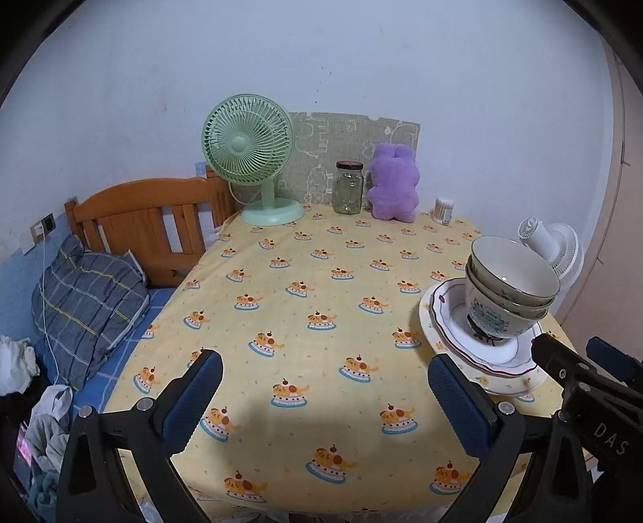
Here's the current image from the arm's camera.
What's the distance from my viewpoint to the point at (x=491, y=318), in m? Roughly is fine. Answer in JSON.
Answer:
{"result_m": 0.22}
What's the distance from my viewpoint to the point at (x=404, y=79), in m? Roughly is fine. Answer in JSON.
Answer:
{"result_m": 0.49}
What's the distance from my viewpoint to the point at (x=206, y=303), in m? Roughly is fine. Answer in JSON.
Answer:
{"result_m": 0.35}
